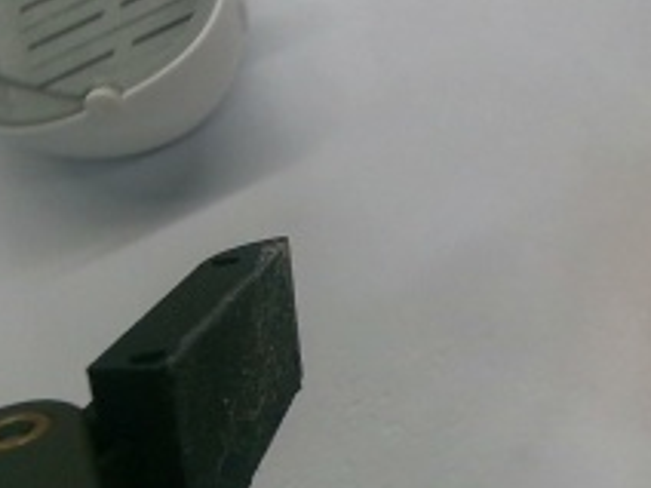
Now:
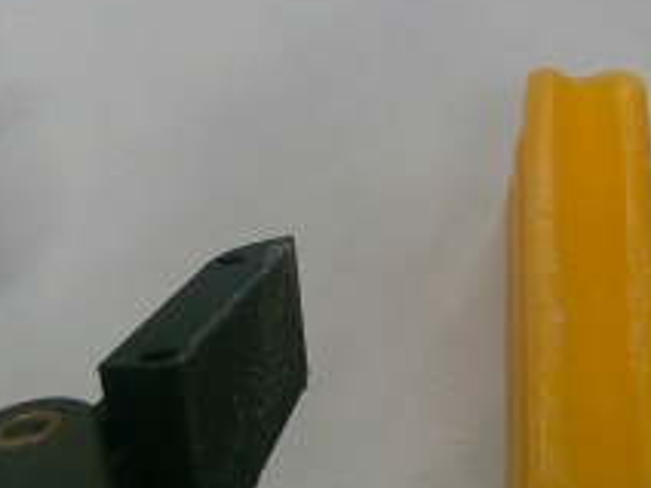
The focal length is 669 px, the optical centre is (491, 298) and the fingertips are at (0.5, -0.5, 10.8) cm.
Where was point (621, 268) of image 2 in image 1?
out of view
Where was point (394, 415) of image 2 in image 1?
[619, 336]
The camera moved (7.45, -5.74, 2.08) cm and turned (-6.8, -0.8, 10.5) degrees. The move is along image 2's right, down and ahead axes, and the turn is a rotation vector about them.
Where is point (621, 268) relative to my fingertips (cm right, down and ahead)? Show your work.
Same point in image 1: out of view, so can't triangulate
Depth by eye ≈ 14.7 cm
Right of the camera = (x - centre x) * depth / focal length = (621 - 491) * 14.7 / 669 = 2.9 cm
Down from the camera = (y - centre y) * depth / focal length = (268 - 298) * 14.7 / 669 = -0.7 cm
From the fingertips = (right, down, depth) - fingertips = (2.9, -0.7, 14.7) - (0.5, -0.5, 10.8) = (2.4, -0.2, 3.9) cm
Between the fingers? no
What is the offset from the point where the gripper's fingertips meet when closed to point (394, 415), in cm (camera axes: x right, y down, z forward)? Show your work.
Same point in image 1: (619, 336)
Lens distortion: small
With the camera's turn undone = (619, 336) rotated by (6.8, 0.8, -10.5) degrees = (627, 232)
Parallax in x = 627 - 394 = 233 px
Pixels from centre = 627 - 491 = 136 px
Depth = (focal length * move right - pixels from centre * move ahead) / parallax = (669 * 7.45 - 136 * 2.08) / 233 = (4984.05 - 282.88) / 233 = 4701.17 / 233 = 20.2 cm
Right of the camera = (x - centre x) * depth / focal length = (394 - 491) * 20.2 / 669 = -2.9 cm
Down from the camera = (y - centre y) * depth / focal length = (415 - 298) * 20.2 / 669 = 3.5 cm
From the fingertips = (right, down, depth) - fingertips = (-2.9, 3.5, 20.2) - (0.5, -0.5, 10.8) = (-3.4, 4.0, 9.4) cm
Between the fingers? no
